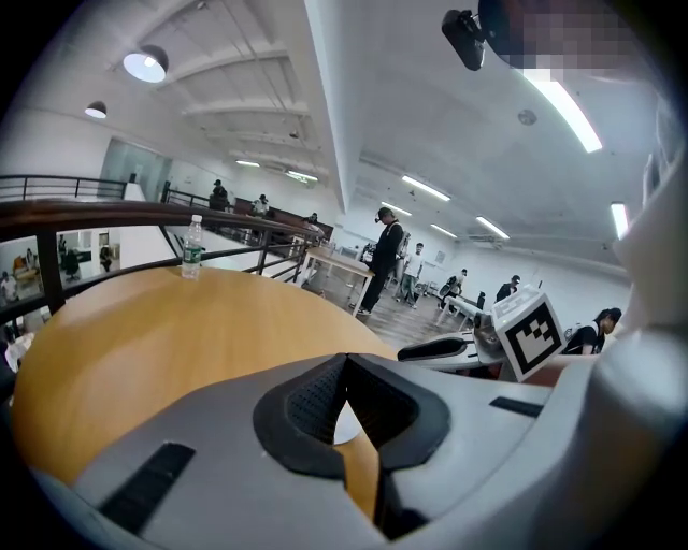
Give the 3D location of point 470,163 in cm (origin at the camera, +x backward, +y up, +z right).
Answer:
(-246.6, 231.4, 257.8)

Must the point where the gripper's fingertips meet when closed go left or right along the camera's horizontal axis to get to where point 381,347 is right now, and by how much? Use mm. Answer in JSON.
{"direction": "right", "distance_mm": 123}

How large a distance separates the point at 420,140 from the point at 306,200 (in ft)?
13.031

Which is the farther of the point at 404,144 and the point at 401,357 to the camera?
the point at 404,144

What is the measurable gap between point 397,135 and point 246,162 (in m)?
5.453

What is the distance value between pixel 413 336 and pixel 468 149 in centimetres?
360.5

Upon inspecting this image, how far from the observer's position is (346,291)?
3.543 meters

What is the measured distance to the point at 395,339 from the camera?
2.222 meters

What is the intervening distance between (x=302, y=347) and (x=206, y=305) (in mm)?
322

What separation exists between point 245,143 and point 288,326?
682.8cm

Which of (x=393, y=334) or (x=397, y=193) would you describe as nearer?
(x=393, y=334)

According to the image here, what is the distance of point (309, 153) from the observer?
422.5 centimetres

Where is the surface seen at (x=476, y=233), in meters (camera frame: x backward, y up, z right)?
(-4.864, 1.522, 4.762)

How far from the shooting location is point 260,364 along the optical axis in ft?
1.035

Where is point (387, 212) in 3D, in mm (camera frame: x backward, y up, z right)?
(-2396, 991, 657)

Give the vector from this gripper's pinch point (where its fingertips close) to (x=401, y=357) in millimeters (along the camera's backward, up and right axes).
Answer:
(-111, -69, 76)

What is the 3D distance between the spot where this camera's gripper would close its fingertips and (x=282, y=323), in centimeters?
44.6

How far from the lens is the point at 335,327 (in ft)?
1.946

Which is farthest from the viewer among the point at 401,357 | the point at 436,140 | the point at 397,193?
the point at 397,193

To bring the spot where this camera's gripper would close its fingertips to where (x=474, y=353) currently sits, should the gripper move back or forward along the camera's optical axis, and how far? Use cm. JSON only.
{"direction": "forward", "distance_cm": 3.7}

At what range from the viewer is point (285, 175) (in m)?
5.147

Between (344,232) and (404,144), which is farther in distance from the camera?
(344,232)

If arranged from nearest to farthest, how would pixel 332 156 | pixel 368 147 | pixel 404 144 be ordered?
pixel 332 156
pixel 404 144
pixel 368 147

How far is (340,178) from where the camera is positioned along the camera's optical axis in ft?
9.342

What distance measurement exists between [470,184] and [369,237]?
329.3 cm

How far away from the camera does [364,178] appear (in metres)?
5.072

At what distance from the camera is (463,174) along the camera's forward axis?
9.438ft
